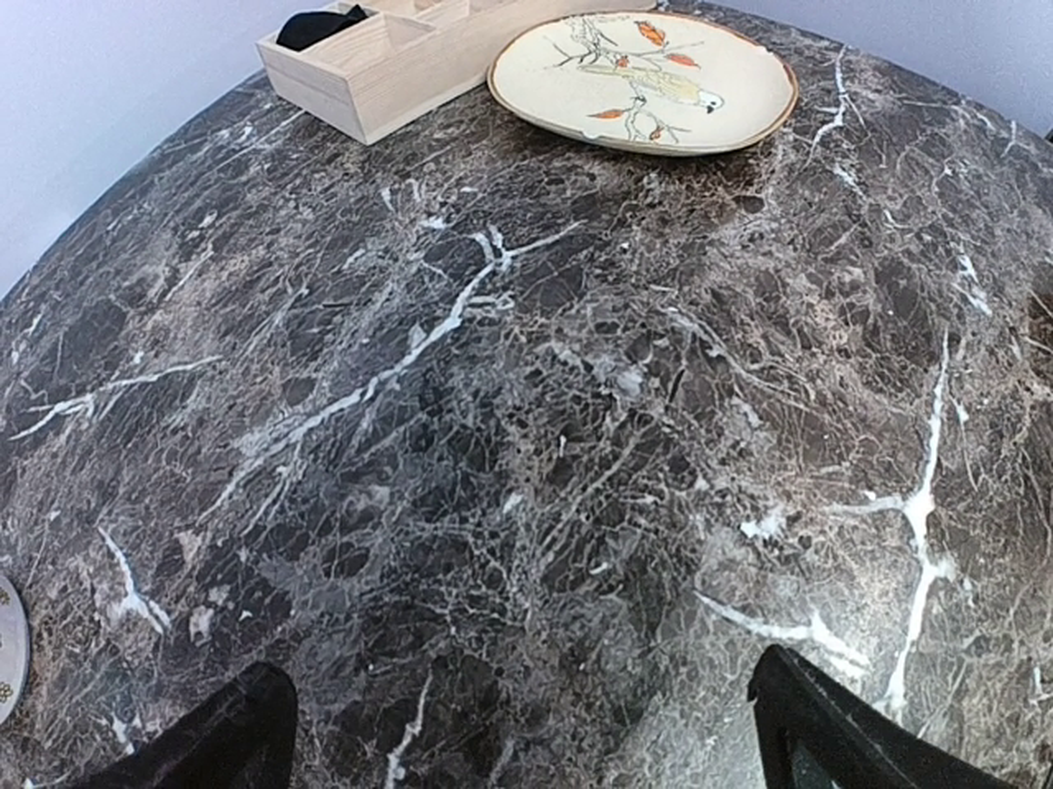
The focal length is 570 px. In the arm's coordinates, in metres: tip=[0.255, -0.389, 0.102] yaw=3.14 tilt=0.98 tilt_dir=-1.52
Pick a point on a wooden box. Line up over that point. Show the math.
Wooden box: at (418, 53)
Going straight down, the gripper lands at: (547, 703)
Error right in the image: about -0.065 m
Error up in the image: about 0.350 m
Image right, in the arm's axes = (cos(yaw), sin(yaw)) = (cos(3.14), sin(3.14)) = (-1.000, 0.002)
Image up, in the arm's axes = (-sin(yaw), cos(yaw)) = (-0.002, -1.000)
Move = error right * image right + error up * image up = -0.065 * (-1.000, 0.002) + 0.350 * (-0.002, -1.000) = (0.064, -0.350) m
Goal = tip + move = (0.255, -0.389) + (0.064, -0.350) = (0.319, -0.739) m
Distance to move = sqrt(0.064^2 + (-0.350)^2) = 0.356 m
Lined up before the move (within 0.02 m)? 0.356 >= 0.02, so no
